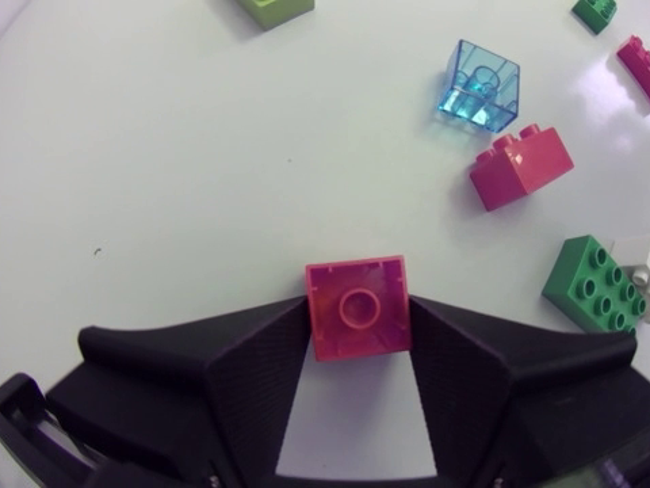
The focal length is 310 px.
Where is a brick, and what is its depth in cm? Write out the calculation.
Location: (359, 308)
Edges: (353, 260), (364, 357)
Apparent size = √((364 - 353)² + (357 - 260)²) = 98 px
Real size ≈ 3.2 cm
Depth = focal length · real size / apparent size = 310 · 3.2 / 98 = 10.1 cm
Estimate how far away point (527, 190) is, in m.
0.10
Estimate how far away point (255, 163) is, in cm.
12.2
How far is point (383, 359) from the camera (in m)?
0.11
